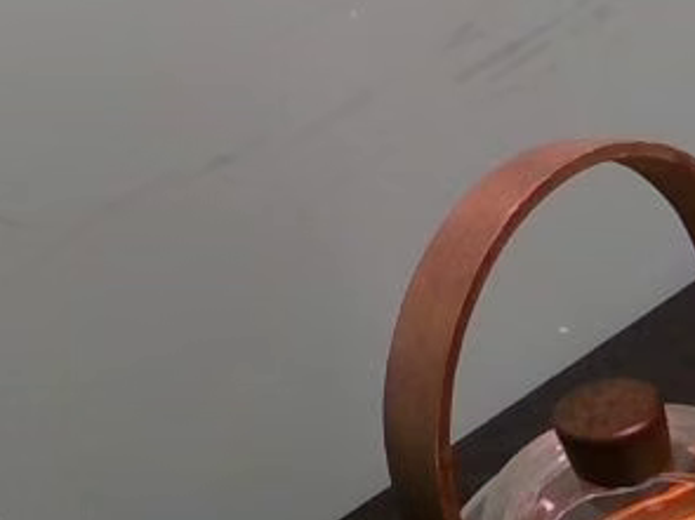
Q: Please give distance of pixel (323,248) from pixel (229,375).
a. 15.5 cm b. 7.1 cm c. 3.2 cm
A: b
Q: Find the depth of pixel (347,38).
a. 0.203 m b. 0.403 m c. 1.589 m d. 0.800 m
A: b
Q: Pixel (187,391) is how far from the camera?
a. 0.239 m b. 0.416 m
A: b
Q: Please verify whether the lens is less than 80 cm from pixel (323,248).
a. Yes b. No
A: a
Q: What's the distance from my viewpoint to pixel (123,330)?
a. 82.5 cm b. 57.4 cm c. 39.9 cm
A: c
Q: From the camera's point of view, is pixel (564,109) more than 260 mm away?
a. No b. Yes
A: b
